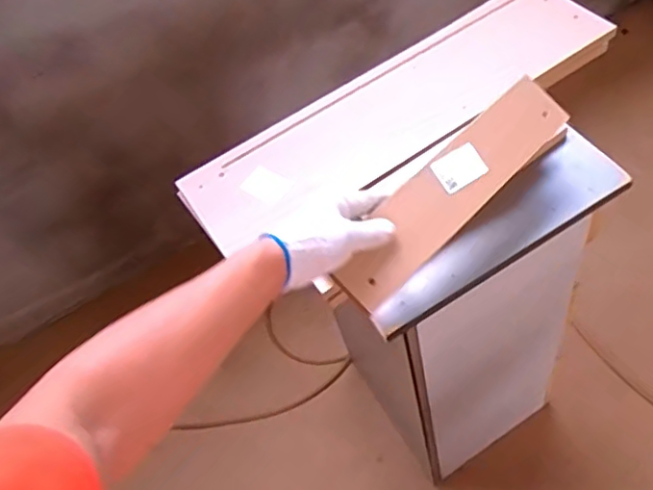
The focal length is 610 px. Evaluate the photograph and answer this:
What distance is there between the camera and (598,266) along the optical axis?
1.79 m

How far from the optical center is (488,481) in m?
1.39

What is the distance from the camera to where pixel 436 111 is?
81.7 cm

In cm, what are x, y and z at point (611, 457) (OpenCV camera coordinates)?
(60.8, 45.2, 128.6)

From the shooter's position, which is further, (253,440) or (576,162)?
(253,440)

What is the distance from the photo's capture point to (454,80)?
835mm

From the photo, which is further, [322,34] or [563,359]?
[322,34]

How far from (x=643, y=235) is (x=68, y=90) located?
5.212 ft

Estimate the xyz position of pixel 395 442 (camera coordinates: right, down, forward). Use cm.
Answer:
(16.9, 46.7, 148.0)

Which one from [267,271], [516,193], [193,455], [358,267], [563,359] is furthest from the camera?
[193,455]

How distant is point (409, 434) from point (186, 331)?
1095mm

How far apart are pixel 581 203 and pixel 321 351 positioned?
3.119ft

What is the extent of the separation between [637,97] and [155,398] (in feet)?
6.36

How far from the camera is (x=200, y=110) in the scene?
1.51 metres

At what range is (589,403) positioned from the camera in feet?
4.36

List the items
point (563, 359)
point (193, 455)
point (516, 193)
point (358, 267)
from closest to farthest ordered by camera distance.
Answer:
point (358, 267)
point (516, 193)
point (563, 359)
point (193, 455)

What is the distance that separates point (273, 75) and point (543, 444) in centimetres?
108.9

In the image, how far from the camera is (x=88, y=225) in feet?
5.18

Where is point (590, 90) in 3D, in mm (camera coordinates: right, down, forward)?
(893, -520, 1970)

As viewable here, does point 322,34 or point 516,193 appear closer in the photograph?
point 516,193

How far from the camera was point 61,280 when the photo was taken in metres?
1.71

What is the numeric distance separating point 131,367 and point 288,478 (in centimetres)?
109.5

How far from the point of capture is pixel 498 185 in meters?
0.69
